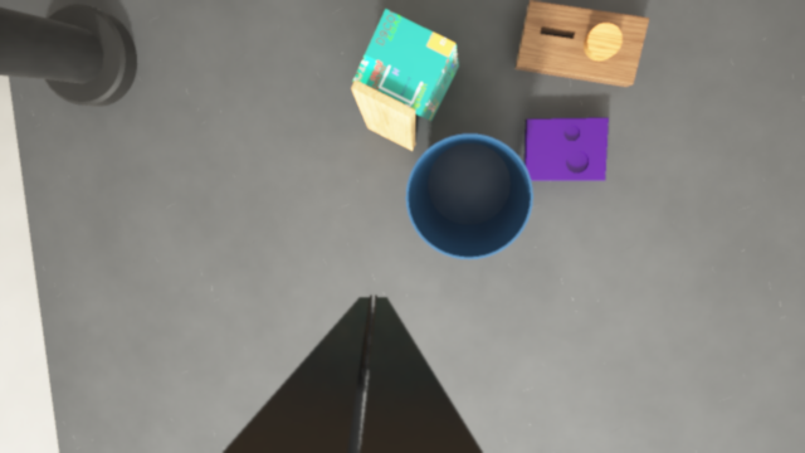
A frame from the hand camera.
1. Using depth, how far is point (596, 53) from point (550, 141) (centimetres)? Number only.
8
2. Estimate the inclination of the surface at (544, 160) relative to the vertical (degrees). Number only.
90
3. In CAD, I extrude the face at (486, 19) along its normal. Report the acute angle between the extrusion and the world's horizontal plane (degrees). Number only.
90
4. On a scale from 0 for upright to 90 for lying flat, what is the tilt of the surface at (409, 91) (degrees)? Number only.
90
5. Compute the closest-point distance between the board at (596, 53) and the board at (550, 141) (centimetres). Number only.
3
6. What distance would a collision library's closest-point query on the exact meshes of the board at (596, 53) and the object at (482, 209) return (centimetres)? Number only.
7
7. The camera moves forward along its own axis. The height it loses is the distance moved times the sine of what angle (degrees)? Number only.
78
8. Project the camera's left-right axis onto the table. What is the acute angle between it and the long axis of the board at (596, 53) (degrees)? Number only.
10
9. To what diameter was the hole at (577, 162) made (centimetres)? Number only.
2
